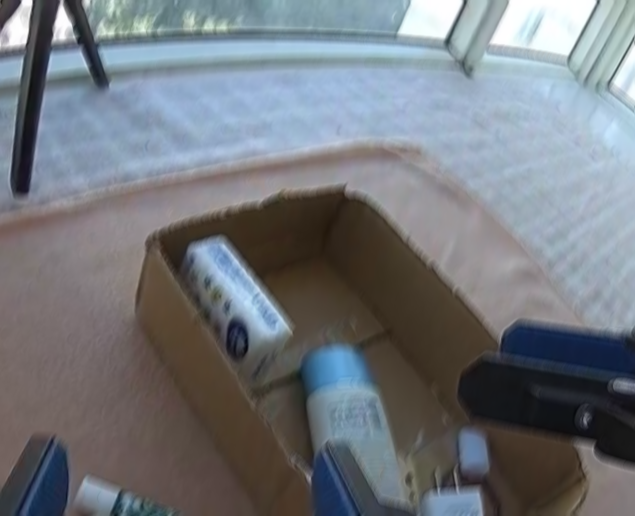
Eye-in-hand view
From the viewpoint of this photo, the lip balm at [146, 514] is 0.24 m away.
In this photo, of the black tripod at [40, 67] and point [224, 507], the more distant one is the black tripod at [40, 67].
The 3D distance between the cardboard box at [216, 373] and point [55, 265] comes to 0.15 m.
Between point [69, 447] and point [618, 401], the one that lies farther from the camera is point [69, 447].
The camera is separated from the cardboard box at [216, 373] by 0.27 m.
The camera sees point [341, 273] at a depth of 0.43 m.
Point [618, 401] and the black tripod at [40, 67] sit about 0.40 m from each other.
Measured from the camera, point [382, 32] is 0.86 m away.
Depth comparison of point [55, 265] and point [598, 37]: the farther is point [598, 37].
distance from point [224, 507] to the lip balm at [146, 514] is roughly 0.05 m
